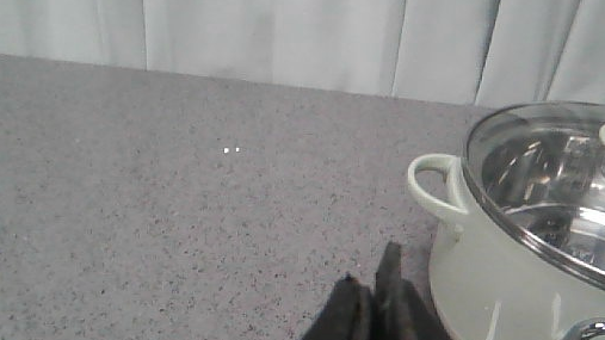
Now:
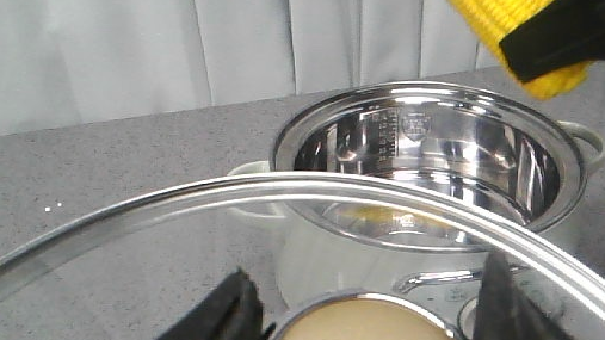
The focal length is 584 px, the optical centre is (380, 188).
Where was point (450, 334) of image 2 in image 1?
moved
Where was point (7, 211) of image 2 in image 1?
[192, 144]
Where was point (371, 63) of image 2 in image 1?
[561, 92]
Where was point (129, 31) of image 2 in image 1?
[340, 6]
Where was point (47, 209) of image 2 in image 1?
[225, 150]
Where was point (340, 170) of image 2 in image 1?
[528, 189]
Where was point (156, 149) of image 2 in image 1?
[332, 124]
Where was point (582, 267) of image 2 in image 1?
out of view
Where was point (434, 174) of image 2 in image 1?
out of view
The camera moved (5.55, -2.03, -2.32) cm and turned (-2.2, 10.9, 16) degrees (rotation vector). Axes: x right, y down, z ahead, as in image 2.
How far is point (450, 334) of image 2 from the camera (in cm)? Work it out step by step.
Match in image 1: it moved, so can't triangulate
Depth ≈ 10.5 cm
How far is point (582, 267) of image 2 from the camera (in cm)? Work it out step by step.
Match in image 1: out of view, so can't triangulate
Depth ≈ 18.1 cm
